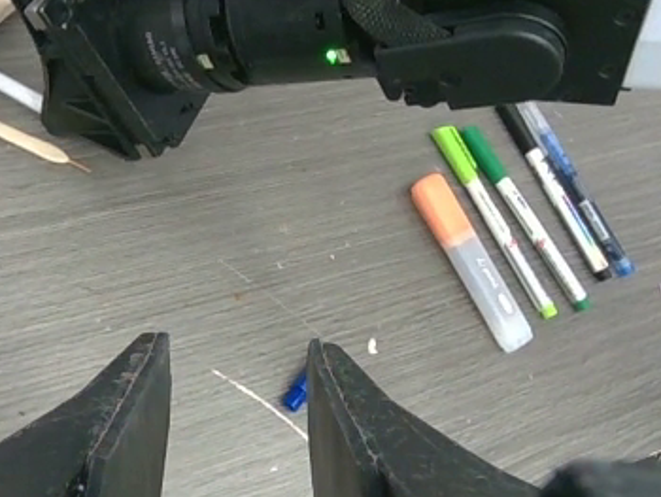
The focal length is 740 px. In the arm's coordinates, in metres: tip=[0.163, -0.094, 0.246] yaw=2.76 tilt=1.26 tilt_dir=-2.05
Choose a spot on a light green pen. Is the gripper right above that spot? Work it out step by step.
Light green pen: at (448, 138)
Where the gripper would land: (90, 464)
Gap right in the image ≈ 0.211 m
Gap up in the image ≈ 0.213 m
Image right, in the arm's axes = (cos(yaw), sin(yaw)) = (cos(2.76), sin(2.76)) = (-0.928, 0.372)
Image up, in the arm's axes = (-sin(yaw), cos(yaw)) = (-0.372, -0.928)
Move = gap right × image right + gap up × image up = 0.211 × (-0.928, 0.372) + 0.213 × (-0.372, -0.928) = (-0.275, -0.119) m
Goal = tip + move = (0.163, -0.094) + (-0.275, -0.119) = (-0.112, -0.213) m
Distance to move = √((-0.275)² + (-0.119)²) = 0.300 m
Lined up (within 0.02 m)? 0.300 ≥ 0.02, so no
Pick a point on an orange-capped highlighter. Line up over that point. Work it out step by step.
Orange-capped highlighter: at (444, 216)
Where the gripper would land: (90, 464)
Gap right in the image ≈ 0.199 m
Gap up in the image ≈ 0.153 m
Image right, in the arm's axes = (cos(yaw), sin(yaw)) = (cos(2.76), sin(2.76)) = (-0.928, 0.372)
Image up, in the arm's axes = (-sin(yaw), cos(yaw)) = (-0.372, -0.928)
Move = gap right × image right + gap up × image up = 0.199 × (-0.928, 0.372) + 0.153 × (-0.372, -0.928) = (-0.242, -0.068) m
Goal = tip + move = (0.163, -0.094) + (-0.242, -0.068) = (-0.079, -0.162) m
Distance to move = √((-0.242)² + (-0.068)²) = 0.251 m
Already lined up (within 0.02 m)? 0.251 ≥ 0.02, so no
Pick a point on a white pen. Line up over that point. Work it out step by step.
White pen: at (491, 167)
Where the gripper would land: (90, 464)
Gap right in the image ≈ 0.243 m
Gap up in the image ≈ 0.199 m
Image right, in the arm's axes = (cos(yaw), sin(yaw)) = (cos(2.76), sin(2.76)) = (-0.928, 0.372)
Image up, in the arm's axes = (-sin(yaw), cos(yaw)) = (-0.372, -0.928)
Move = gap right × image right + gap up × image up = 0.243 × (-0.928, 0.372) + 0.199 × (-0.372, -0.928) = (-0.300, -0.094) m
Goal = tip + move = (0.163, -0.094) + (-0.300, -0.094) = (-0.137, -0.188) m
Distance to move = √((-0.300)² + (-0.094)²) = 0.314 m
Already lined up (within 0.02 m)? 0.314 ≥ 0.02, so no
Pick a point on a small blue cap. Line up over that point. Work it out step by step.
Small blue cap: at (293, 394)
Where the gripper would land: (90, 464)
Gap right in the image ≈ 0.104 m
Gap up in the image ≈ 0.041 m
Image right, in the arm's axes = (cos(yaw), sin(yaw)) = (cos(2.76), sin(2.76)) = (-0.928, 0.372)
Image up, in the arm's axes = (-sin(yaw), cos(yaw)) = (-0.372, -0.928)
Move = gap right × image right + gap up × image up = 0.104 × (-0.928, 0.372) + 0.041 × (-0.372, -0.928) = (-0.112, 0.001) m
Goal = tip + move = (0.163, -0.094) + (-0.112, 0.001) = (0.051, -0.093) m
Distance to move = √((-0.112)² + 0.001²) = 0.112 m
Already lined up (within 0.02 m)? 0.112 ≥ 0.02, so no
